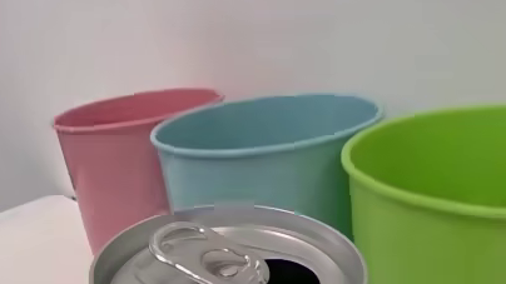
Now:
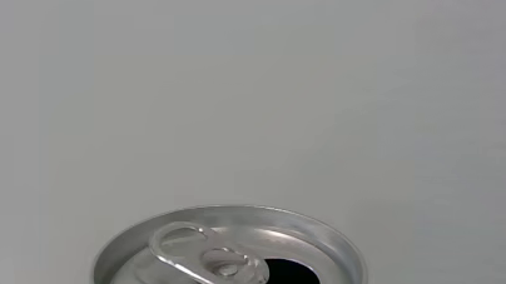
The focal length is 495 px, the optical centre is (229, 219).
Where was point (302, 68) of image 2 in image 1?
out of view
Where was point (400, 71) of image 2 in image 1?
out of view
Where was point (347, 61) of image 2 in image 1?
out of view
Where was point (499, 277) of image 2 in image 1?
out of view
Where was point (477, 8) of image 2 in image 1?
out of view
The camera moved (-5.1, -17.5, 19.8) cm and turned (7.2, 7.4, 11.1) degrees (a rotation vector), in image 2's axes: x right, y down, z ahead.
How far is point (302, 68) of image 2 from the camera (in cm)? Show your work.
Same point in image 1: out of view, so can't triangulate
Estimated depth ≈ 16.6 cm
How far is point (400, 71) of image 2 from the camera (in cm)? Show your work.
Same point in image 1: out of view, so can't triangulate
Estimated depth ≈ 14.9 cm
